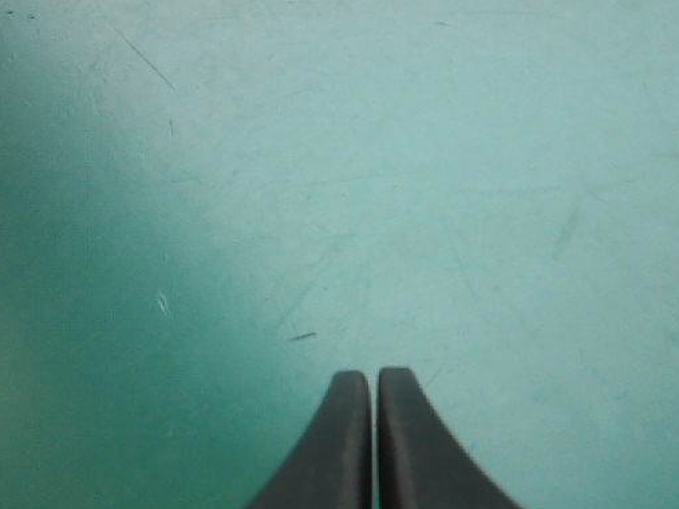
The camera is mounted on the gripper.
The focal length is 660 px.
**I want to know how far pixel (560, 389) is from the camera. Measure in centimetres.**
about 20.7 centimetres

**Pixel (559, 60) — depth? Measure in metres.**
about 0.246 metres

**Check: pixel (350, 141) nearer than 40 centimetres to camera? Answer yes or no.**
yes

